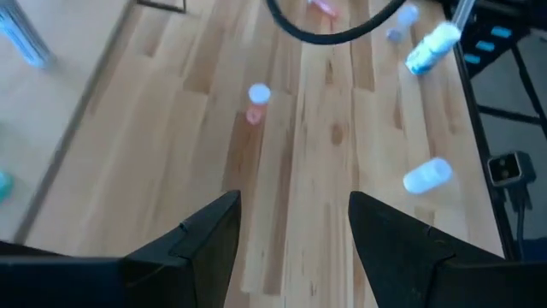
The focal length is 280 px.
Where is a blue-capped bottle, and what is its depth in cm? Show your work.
Pixel: (439, 41)
Endpoints: (423, 38), (442, 57)
Size in the image = √((442 − 423)² + (57 − 38)²) = 27 px
Physical size ≈ 4.5 cm
Depth = focal length × physical size ÷ size in the image = 280 × 4.5 ÷ 27 = 46.7 cm
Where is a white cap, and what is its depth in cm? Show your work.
Pixel: (259, 90)
Endpoints: (249, 94), (270, 94)
Size in the image = 270 − 249 = 21 px
Physical size ≈ 2.7 cm
Depth = focal length × physical size ÷ size in the image = 280 × 2.7 ÷ 21 = 36.0 cm
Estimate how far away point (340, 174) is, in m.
0.387
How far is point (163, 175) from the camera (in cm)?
33.8
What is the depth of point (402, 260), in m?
0.071
